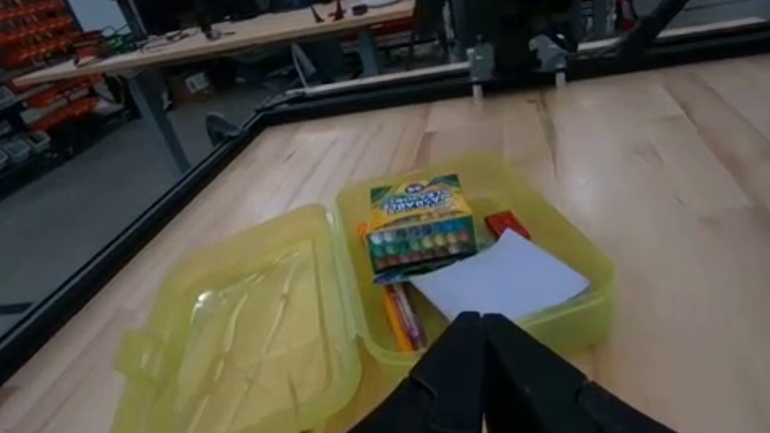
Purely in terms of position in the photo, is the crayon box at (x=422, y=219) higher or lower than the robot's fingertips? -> The crayon box at (x=422, y=219) is higher in the photo.
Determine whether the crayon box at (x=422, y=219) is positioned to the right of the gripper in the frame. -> no
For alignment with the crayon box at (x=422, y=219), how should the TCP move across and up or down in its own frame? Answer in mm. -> The gripper should go 24 mm left and 45 mm down.
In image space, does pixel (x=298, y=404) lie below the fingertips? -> Yes.
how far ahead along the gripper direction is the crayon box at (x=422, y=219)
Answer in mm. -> About 241 mm, forward only.
